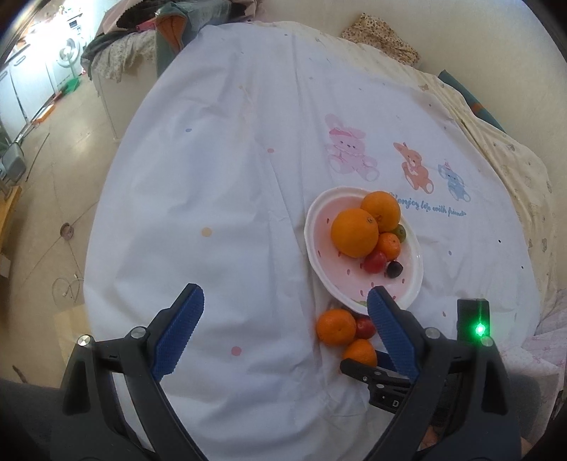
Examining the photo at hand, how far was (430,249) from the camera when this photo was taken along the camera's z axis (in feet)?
1.050

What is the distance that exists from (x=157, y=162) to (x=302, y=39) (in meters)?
0.674

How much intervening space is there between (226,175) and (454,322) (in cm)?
42.1

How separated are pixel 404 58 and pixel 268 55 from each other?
54.84 inches

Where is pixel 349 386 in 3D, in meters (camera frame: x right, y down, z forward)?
(0.074, 0.180, 0.191)

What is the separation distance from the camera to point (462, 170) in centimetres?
49.1

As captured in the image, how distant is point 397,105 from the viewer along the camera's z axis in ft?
1.793

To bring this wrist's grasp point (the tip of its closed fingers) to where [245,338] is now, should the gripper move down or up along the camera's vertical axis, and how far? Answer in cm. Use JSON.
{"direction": "down", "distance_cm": 7.4}

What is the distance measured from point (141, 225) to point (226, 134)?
0.183 metres

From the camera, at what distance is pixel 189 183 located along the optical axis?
0.241 m

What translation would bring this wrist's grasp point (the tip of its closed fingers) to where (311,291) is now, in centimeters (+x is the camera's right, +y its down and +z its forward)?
(3.1, 3.7, 10.7)

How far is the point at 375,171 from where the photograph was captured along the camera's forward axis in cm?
37.3

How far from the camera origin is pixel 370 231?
253mm

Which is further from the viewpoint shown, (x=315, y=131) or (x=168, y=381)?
(x=315, y=131)

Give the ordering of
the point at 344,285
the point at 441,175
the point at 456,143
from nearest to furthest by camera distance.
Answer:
the point at 344,285 → the point at 441,175 → the point at 456,143

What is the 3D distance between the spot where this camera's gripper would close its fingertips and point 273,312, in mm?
100

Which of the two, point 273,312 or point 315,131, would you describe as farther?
point 315,131

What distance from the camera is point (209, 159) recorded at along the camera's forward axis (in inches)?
10.58

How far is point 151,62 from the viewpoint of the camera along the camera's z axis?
1.342 ft

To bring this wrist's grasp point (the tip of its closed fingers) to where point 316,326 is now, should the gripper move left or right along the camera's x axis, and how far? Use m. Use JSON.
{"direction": "right", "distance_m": 0.035}

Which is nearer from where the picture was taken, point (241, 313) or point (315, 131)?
point (241, 313)

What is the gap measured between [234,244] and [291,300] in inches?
3.34

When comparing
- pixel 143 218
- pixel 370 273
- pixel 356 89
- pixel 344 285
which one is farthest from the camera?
pixel 356 89

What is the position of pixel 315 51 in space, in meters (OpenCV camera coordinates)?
(0.103, -0.577, 0.541)

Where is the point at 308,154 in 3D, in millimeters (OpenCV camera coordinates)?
(38, -119, 339)

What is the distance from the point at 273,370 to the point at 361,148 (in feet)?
1.310

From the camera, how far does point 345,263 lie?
280 millimetres
